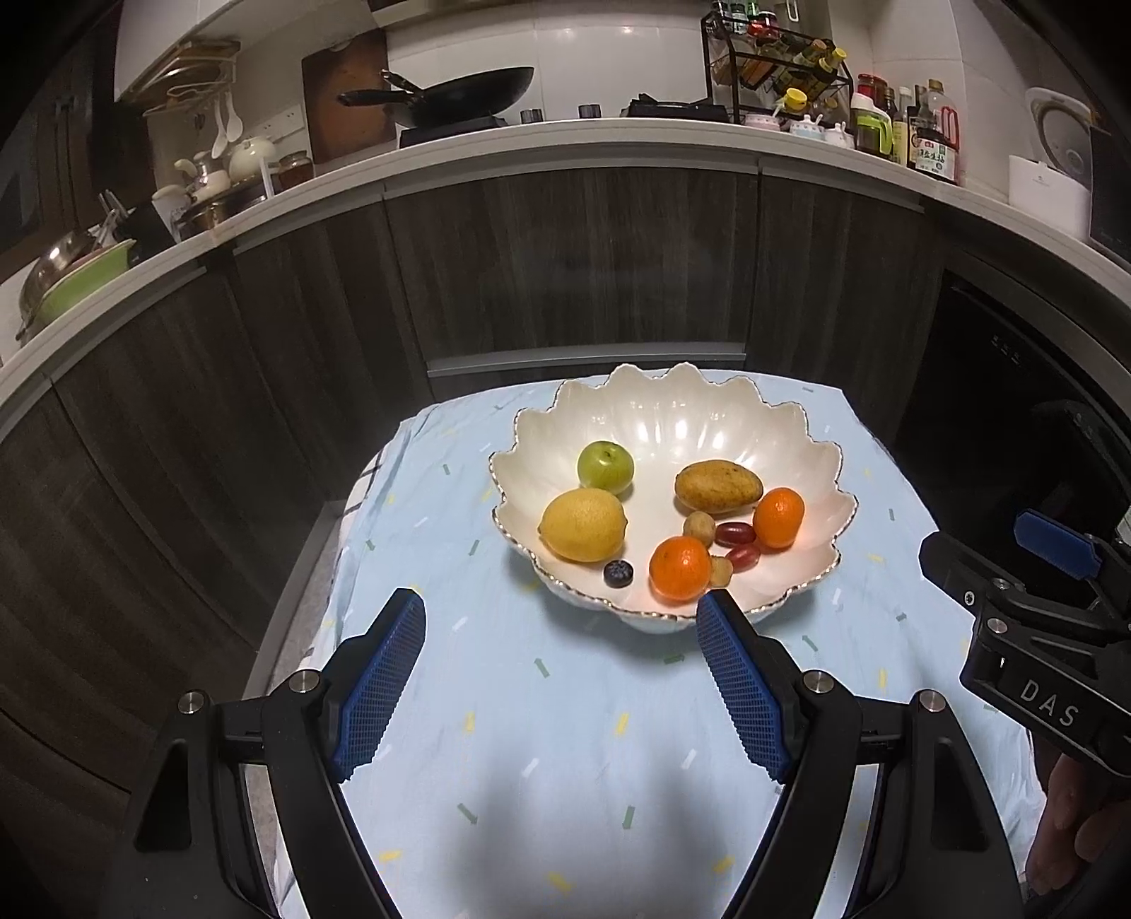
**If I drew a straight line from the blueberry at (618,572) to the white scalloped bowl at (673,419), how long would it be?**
0.181 metres

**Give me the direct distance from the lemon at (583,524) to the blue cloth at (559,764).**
0.163 metres

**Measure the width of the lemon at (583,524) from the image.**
0.063 metres

